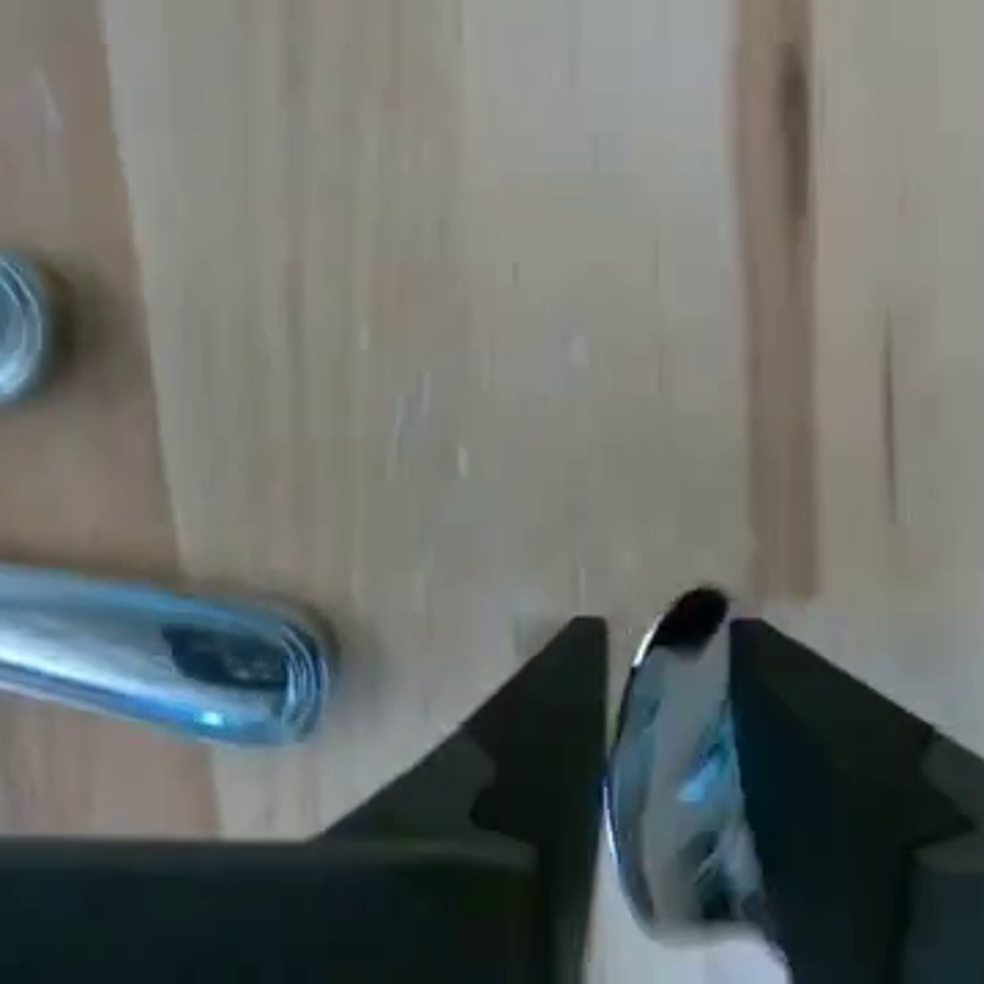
**How much more must the gripper move forward for its fingers to be level with the shiny handle near [189, 665]?**
1.1 centimetres

**For a straight-on approach to the shiny handle near [189, 665], what lateral and vertical repositioning does the gripper need first?**
left by 6.7 centimetres / down by 0.8 centimetres

